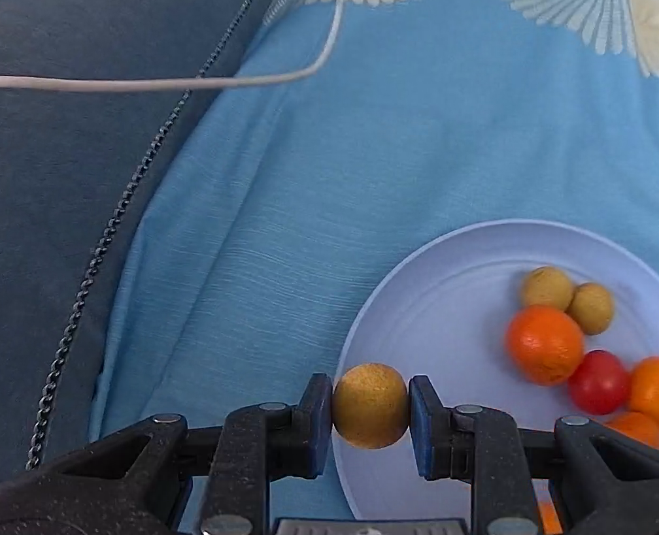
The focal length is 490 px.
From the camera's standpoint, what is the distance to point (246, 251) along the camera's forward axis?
26.8 centimetres

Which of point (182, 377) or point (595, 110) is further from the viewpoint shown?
point (595, 110)

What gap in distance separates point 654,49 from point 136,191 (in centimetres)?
43.4

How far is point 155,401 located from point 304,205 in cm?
13.7

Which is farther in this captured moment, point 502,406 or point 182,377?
point 182,377

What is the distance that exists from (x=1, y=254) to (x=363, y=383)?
0.152 metres

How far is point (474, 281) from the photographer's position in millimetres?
238

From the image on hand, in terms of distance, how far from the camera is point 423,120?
0.306 meters

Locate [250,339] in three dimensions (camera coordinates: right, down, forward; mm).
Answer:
(-40, 36, 242)

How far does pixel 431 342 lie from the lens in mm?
227

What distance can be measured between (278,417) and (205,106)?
0.855ft

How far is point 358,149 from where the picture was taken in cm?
29.7

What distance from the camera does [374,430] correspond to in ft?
0.409

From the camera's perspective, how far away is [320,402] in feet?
0.384

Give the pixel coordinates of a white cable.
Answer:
(157, 83)

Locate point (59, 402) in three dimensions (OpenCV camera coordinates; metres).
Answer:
(-0.131, 0.064, 0.202)

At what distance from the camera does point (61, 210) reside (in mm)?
199

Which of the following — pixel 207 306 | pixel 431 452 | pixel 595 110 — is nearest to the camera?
pixel 431 452
